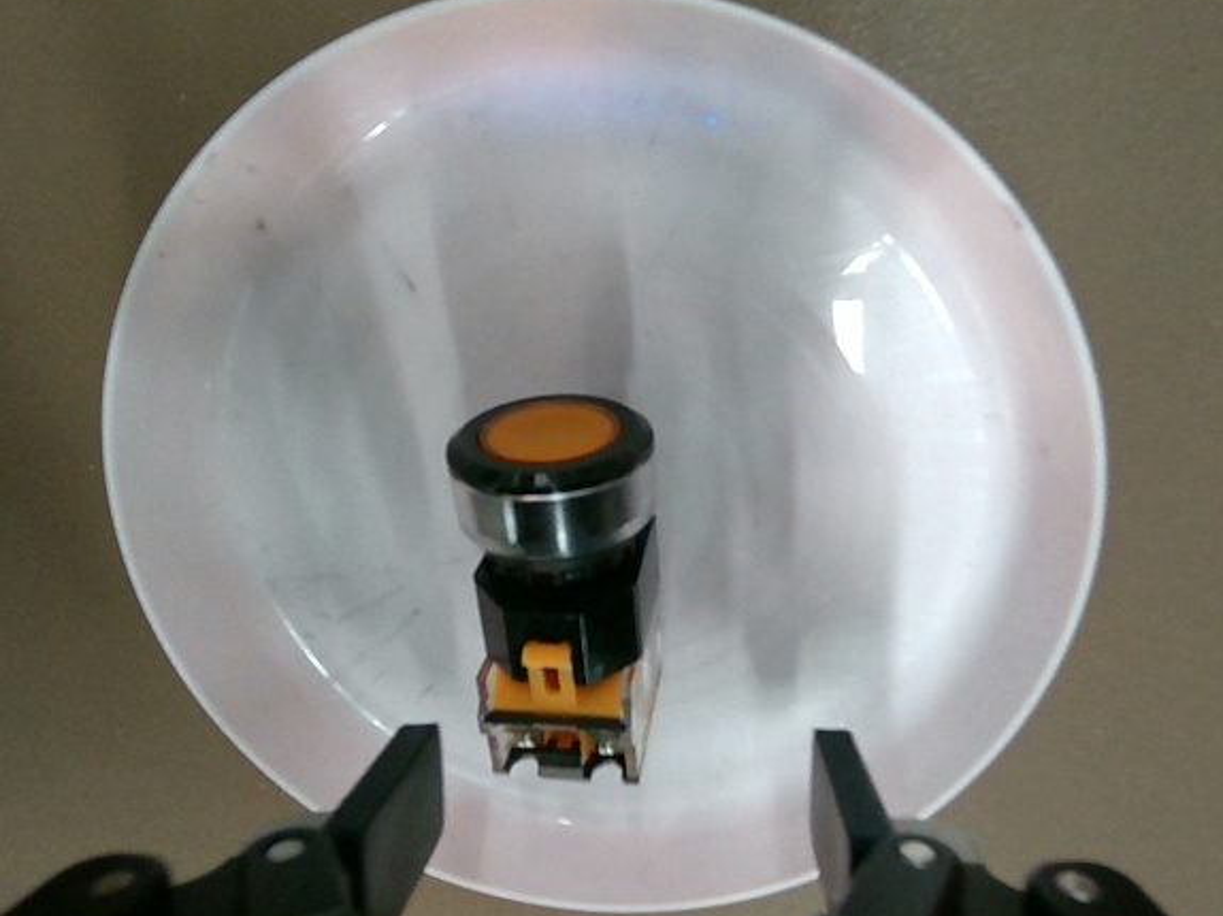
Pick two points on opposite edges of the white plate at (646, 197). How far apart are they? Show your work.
True span ≈ 18.2 cm
Edge pixels: (164, 205), (1044, 682)
Span in the image = sqrt((1044 - 164)^2 + (682 - 205)^2) = 1001 px
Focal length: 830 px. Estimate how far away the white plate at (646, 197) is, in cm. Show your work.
Depth = focal length * true span / span in the image = 830 * 18.2 / 1001 = 15.1 cm
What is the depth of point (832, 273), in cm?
14.7
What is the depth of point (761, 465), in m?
0.163
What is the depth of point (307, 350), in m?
0.159
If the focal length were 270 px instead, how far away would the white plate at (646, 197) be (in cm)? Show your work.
Depth = focal length * true span / span in the image = 270 * 18.2 / 1001 = 4.9 cm
